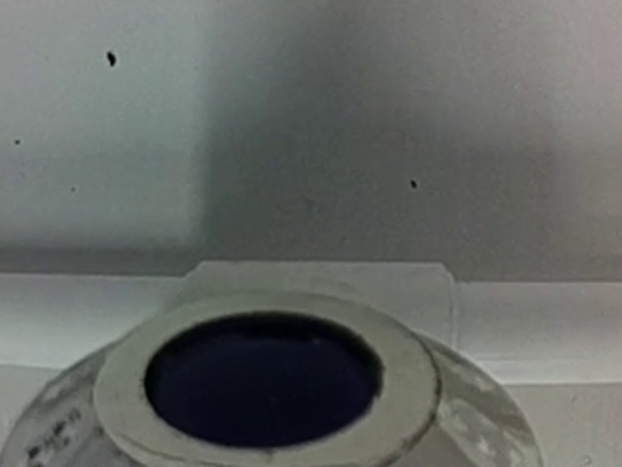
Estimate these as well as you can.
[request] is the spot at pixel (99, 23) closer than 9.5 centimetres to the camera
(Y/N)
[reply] N.
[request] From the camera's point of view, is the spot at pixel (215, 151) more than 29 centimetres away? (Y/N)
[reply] N.
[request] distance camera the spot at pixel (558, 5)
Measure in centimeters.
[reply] 18.0 centimetres or so.
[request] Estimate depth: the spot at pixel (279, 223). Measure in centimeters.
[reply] 18.7 centimetres from the camera.
